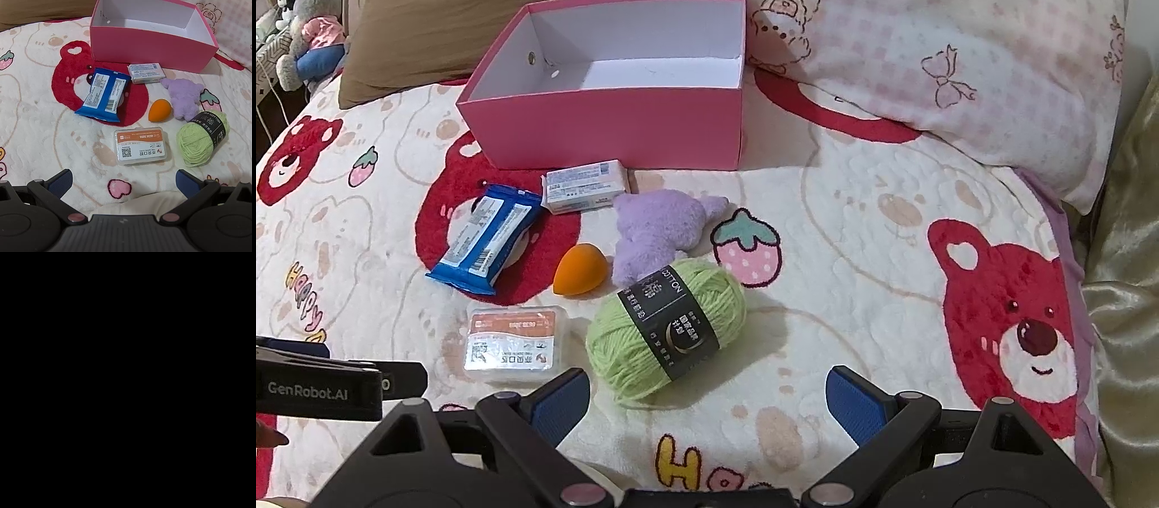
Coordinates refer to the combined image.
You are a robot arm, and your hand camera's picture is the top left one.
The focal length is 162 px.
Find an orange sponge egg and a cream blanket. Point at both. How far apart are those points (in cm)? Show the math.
Orange sponge egg: at (159, 110), depth ~ 30.5 cm
Cream blanket: at (13, 129), depth ~ 28.1 cm
Offset in the image plane ~ 30.2 cm
Depth offset = 30.5 - 28.1 = 2.4 cm
Total distance = sqrt(offset in the image plane**2 + depth offset**2) = sqrt(30.2**2 + 2.4**2) = 30.3 cm
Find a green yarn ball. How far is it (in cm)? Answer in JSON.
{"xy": [203, 138], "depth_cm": 24.9}
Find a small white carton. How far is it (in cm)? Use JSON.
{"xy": [147, 73], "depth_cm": 34.1}
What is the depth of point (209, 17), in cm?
35.6
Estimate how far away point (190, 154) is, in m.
0.264
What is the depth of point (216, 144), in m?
0.259
